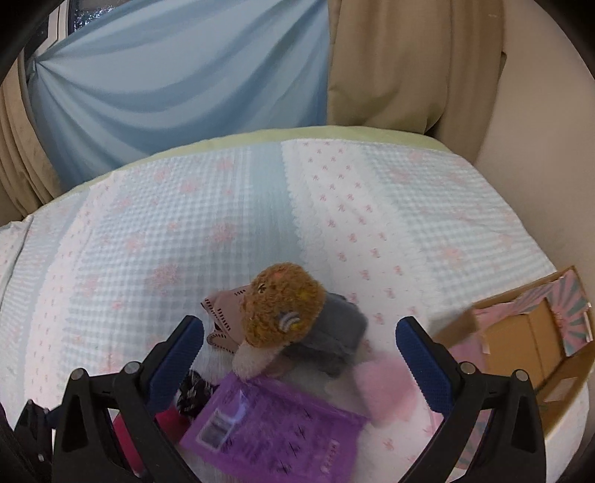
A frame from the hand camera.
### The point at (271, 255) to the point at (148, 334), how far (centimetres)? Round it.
20 centimetres

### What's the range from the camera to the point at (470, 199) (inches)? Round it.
15 inches

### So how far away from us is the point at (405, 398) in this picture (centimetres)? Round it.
17 centimetres

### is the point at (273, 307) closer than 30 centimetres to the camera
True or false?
True

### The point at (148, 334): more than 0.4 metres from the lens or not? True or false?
False

